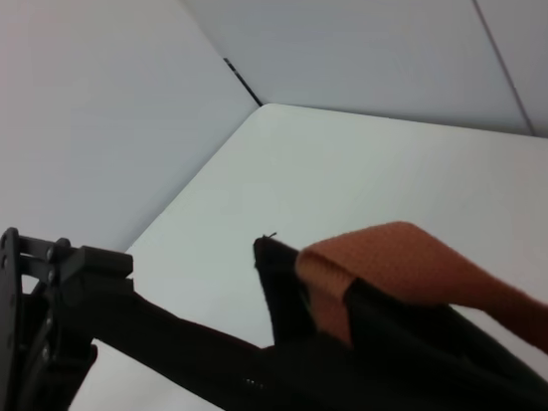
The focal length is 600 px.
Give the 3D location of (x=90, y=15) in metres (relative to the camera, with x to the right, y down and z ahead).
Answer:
(-0.205, -0.212, 0.672)

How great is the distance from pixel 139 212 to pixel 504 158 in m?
0.451

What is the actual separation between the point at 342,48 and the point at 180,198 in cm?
30.1

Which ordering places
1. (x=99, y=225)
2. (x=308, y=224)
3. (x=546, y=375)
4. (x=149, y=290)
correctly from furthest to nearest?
(x=99, y=225)
(x=149, y=290)
(x=308, y=224)
(x=546, y=375)

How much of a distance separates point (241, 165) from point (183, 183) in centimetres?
9.7

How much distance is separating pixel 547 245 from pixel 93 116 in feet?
1.660

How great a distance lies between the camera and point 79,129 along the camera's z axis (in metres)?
0.696

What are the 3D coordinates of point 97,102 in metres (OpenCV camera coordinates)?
(-0.204, -0.119, 0.699)

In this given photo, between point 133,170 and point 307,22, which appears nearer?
point 307,22

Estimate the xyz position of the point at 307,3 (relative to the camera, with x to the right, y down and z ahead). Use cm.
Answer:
(3.1, -18.4, 54.9)

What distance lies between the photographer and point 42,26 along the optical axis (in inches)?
25.55

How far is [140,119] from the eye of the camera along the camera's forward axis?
2.401 feet

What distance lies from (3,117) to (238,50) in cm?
27.5

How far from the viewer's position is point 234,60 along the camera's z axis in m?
0.757

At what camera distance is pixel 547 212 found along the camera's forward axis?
0.428m

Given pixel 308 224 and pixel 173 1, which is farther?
pixel 173 1

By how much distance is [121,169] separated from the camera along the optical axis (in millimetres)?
735

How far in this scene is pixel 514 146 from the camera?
48.7 centimetres

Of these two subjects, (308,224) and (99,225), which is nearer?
(308,224)

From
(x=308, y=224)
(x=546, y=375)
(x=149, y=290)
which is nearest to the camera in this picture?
(x=546, y=375)

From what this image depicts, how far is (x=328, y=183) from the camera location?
1.968 feet

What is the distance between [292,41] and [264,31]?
0.043 metres

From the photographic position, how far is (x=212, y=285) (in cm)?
59.9
